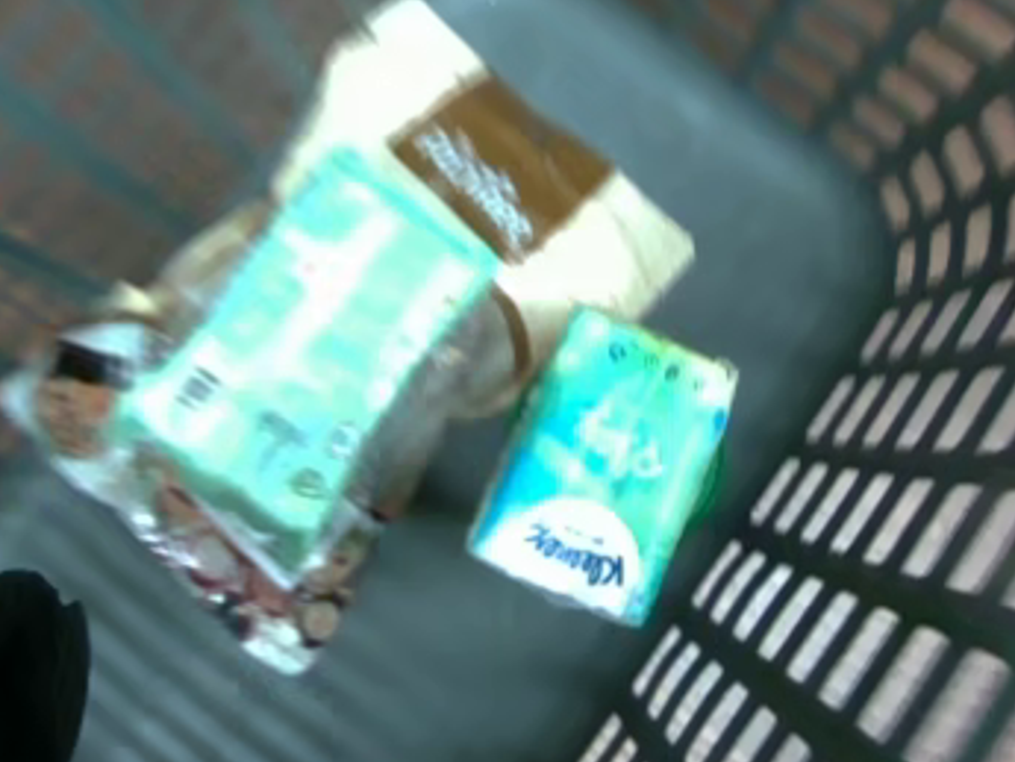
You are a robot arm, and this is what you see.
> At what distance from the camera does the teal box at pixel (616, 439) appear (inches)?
I'd estimate 10.2 in.
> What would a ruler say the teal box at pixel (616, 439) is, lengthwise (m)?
Probably 0.074 m.
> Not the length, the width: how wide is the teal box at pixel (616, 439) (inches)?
2.0 in
